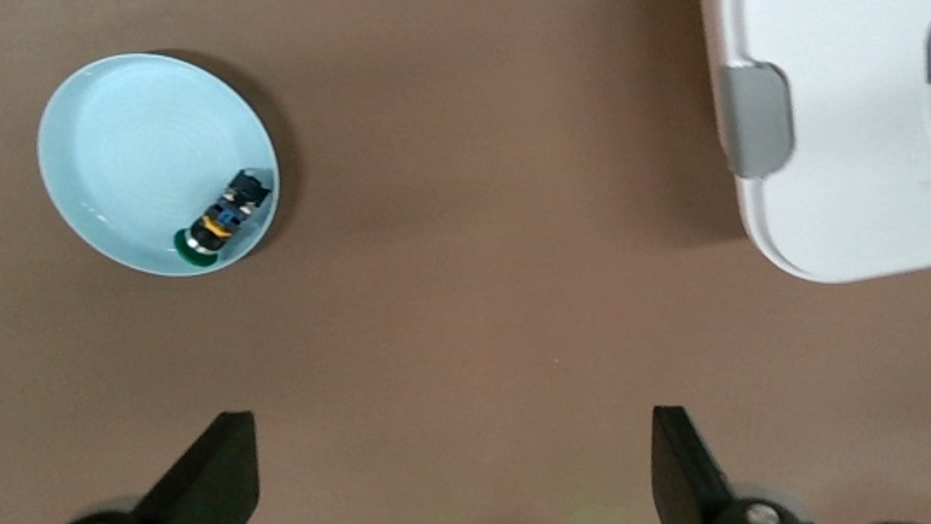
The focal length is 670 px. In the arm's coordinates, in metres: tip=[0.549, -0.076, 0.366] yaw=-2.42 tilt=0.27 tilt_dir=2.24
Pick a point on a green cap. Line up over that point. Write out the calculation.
Green cap: at (221, 230)
Spot straight below the gripper: (492, 76)
Error right in the image ≈ -0.211 m
Error up in the image ≈ -0.106 m
Image right, in the arm's axes = (cos(yaw), sin(yaw)) = (cos(-2.42), sin(-2.42)) = (-0.751, -0.661)
Image up, in the arm's axes = (-sin(yaw), cos(yaw)) = (0.661, -0.751)
Move = error right × image right + error up × image up = -0.211 × (-0.751, -0.661) + (-0.106) × (0.661, -0.751) = (0.088, 0.219) m
New position = tip + move = (0.549, -0.076) + (0.088, 0.219) = (0.637, 0.143) m
Distance to move = √(0.088² + 0.219²) = 0.236 m
Lined up to begin with (within 0.02 m)? 0.236 ≥ 0.02, so no
